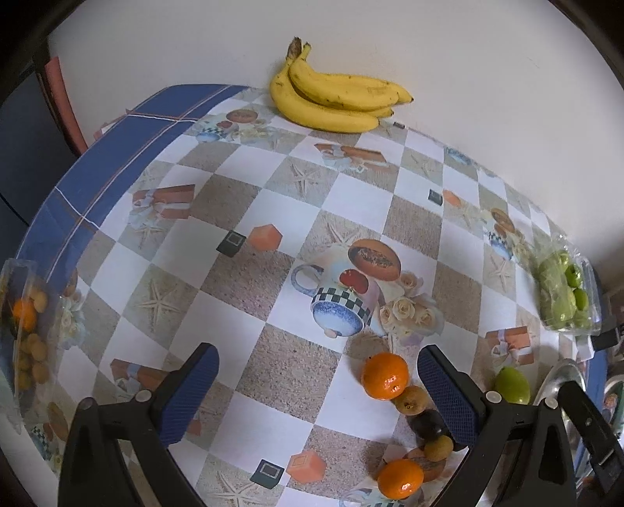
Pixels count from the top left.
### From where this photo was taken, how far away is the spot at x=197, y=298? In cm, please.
about 19.0 cm

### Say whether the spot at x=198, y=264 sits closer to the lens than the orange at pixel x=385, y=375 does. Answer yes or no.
no

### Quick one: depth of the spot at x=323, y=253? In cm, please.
about 21.9 cm

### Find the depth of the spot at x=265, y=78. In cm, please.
about 33.5 cm

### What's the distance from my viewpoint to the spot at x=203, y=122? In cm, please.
about 29.2 cm

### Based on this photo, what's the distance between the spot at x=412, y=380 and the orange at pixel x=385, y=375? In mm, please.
about 49 mm

